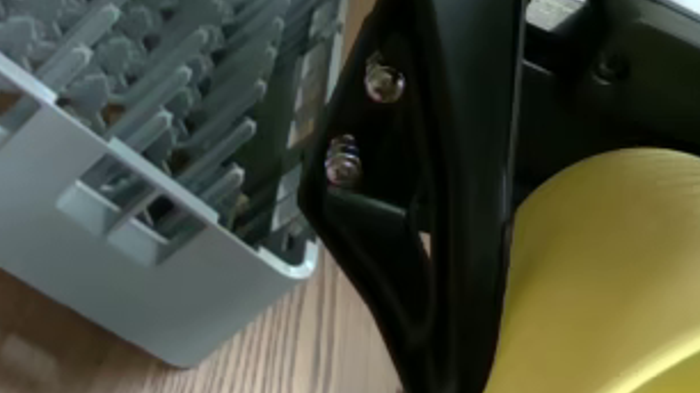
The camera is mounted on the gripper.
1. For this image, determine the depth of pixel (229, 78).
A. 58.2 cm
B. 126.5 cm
A.
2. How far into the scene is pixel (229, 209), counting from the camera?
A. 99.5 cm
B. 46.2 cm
B.
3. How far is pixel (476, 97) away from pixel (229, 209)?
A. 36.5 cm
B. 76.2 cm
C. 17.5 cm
A.
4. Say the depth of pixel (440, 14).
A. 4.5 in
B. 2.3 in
A.
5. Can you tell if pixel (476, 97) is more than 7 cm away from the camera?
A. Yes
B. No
A.
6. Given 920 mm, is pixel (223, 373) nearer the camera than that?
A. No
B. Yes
B.
